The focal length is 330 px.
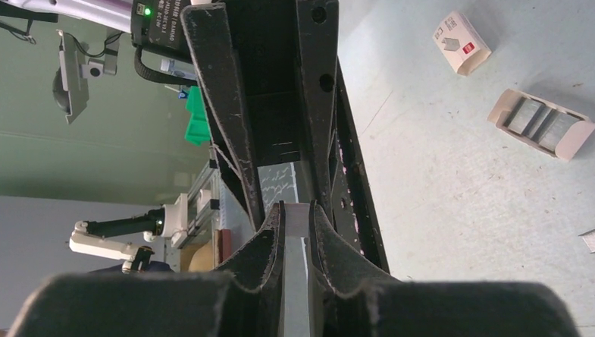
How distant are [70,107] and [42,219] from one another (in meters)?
1.464

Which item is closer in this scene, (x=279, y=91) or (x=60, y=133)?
(x=279, y=91)

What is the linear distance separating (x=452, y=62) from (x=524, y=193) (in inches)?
5.16

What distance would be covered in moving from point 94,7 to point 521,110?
379 millimetres

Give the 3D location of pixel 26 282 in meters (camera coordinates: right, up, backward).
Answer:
(-1.361, -0.573, -1.634)

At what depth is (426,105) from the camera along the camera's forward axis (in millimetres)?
340

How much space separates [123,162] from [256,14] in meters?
1.959

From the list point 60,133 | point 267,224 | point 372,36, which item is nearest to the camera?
point 267,224

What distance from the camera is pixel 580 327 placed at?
0.690ft

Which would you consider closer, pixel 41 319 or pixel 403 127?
pixel 41 319

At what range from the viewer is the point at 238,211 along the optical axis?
75.3 centimetres

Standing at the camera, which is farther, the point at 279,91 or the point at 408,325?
the point at 279,91

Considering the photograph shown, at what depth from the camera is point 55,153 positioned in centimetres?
171.6

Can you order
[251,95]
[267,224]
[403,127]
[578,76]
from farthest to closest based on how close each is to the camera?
1. [403,127]
2. [578,76]
3. [251,95]
4. [267,224]

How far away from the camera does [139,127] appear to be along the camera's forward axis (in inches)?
67.80

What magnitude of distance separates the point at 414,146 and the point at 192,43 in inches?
10.23

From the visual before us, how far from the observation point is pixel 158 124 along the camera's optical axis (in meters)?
1.740

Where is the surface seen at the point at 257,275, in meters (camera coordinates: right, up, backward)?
(-0.009, -0.024, -0.072)

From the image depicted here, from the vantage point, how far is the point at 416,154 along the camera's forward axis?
0.345m

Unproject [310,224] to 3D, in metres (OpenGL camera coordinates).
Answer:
(0.005, -0.020, -0.117)

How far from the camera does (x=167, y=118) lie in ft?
5.666

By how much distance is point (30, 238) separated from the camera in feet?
5.734

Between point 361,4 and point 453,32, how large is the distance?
19.6 centimetres
